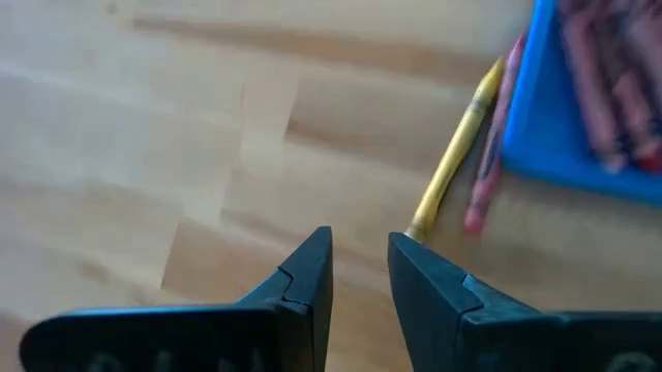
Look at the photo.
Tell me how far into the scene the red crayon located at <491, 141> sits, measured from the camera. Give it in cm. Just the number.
14.5
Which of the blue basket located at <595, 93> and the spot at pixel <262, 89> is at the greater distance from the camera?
spot at pixel <262, 89>
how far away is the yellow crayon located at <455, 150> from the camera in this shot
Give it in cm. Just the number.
14.7
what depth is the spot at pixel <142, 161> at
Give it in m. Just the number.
0.185
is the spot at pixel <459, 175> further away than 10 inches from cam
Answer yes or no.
no
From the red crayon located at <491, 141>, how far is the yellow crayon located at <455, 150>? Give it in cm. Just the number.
1.6
